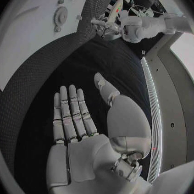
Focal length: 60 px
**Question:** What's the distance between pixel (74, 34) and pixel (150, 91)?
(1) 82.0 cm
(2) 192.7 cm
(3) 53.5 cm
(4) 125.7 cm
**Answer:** (2)

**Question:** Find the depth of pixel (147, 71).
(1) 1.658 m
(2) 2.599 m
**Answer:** (1)

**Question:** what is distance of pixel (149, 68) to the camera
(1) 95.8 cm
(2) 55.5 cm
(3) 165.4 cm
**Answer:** (3)

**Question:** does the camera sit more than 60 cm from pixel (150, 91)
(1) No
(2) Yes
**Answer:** (2)

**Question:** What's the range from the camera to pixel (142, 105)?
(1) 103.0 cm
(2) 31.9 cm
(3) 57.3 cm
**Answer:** (1)

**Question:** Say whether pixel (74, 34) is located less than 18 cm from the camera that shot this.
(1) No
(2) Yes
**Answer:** (1)

